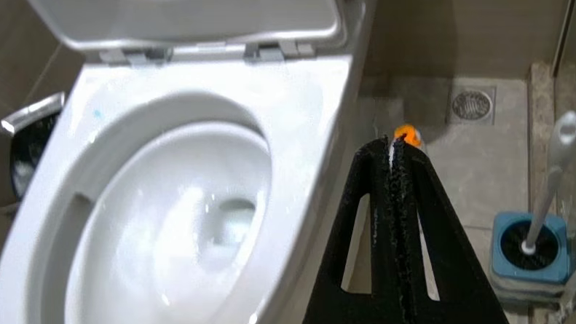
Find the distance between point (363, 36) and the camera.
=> Its depth is about 596 mm.
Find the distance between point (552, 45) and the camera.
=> Its depth is about 841 mm.
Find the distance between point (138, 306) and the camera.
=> Its depth is about 625 mm.
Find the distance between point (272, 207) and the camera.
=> Its depth is about 498 mm.
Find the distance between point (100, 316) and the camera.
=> Its depth is about 593 mm.
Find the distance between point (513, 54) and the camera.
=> Its depth is about 884 mm.
